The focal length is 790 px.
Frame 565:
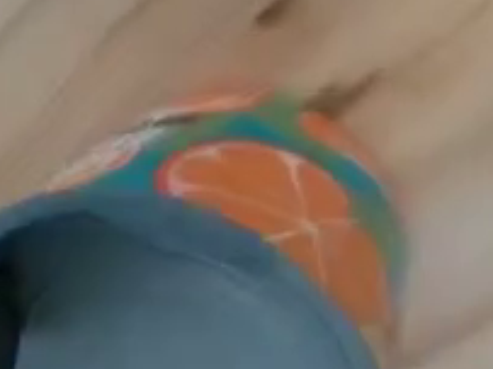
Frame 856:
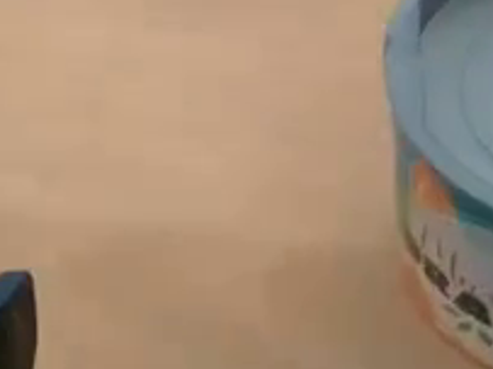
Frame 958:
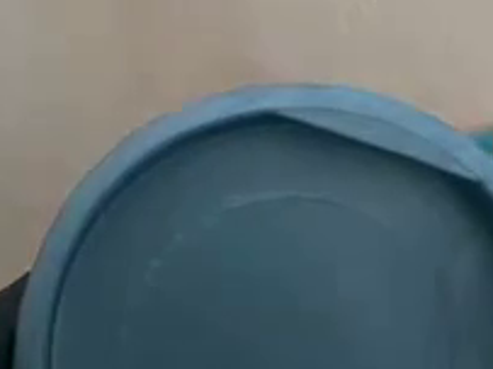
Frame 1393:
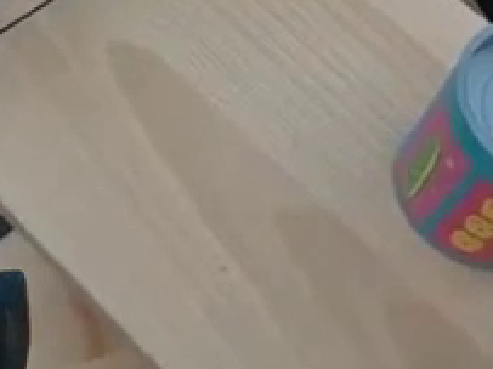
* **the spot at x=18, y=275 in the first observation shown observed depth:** 106 millimetres
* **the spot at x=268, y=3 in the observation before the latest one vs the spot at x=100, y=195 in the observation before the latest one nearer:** the spot at x=100, y=195 in the observation before the latest one
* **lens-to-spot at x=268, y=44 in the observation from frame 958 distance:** 323 millimetres
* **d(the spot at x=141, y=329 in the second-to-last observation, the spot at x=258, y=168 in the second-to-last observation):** 24 millimetres
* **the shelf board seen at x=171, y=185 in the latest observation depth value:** 268 millimetres
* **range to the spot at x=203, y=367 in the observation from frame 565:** 111 millimetres
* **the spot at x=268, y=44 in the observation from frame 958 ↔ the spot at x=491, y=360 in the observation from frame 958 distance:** 236 millimetres
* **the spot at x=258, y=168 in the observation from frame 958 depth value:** 97 millimetres
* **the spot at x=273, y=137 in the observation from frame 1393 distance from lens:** 284 millimetres
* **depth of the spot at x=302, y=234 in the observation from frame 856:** 175 millimetres
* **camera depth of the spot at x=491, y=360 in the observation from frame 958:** 101 millimetres
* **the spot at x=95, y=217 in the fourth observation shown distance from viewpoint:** 258 millimetres
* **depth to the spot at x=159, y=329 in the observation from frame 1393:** 245 millimetres
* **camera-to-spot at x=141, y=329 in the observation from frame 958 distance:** 94 millimetres
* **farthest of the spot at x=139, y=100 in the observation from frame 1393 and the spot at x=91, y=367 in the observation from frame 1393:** the spot at x=91, y=367 in the observation from frame 1393
